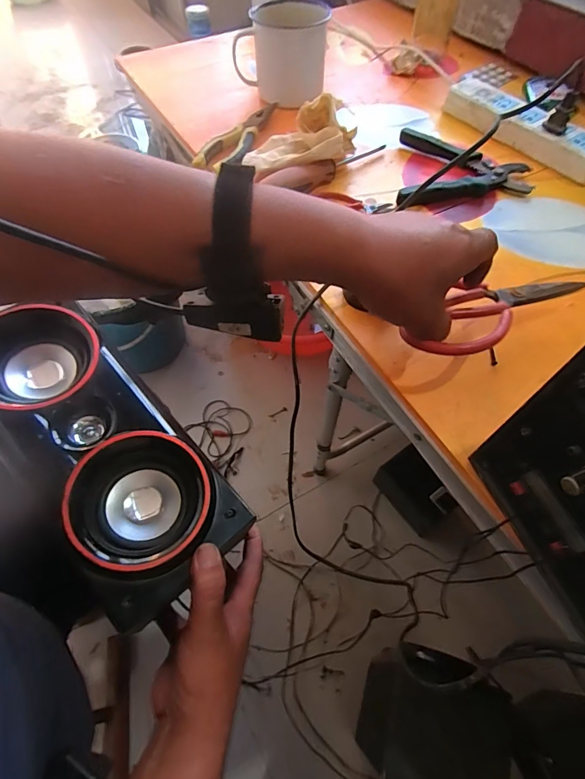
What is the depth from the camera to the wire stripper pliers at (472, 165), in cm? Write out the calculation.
Edges: (400, 190), (527, 195)
Actual span across the view: about 15.1 cm
Span in pixels = sqrt((527 - 400)^2 + (195 - 190)^2) = 127 px
Focal length: about 410 px
Depth = focal length * actual span / span in pixels = 410 * 15.1 / 127 = 48.7 cm
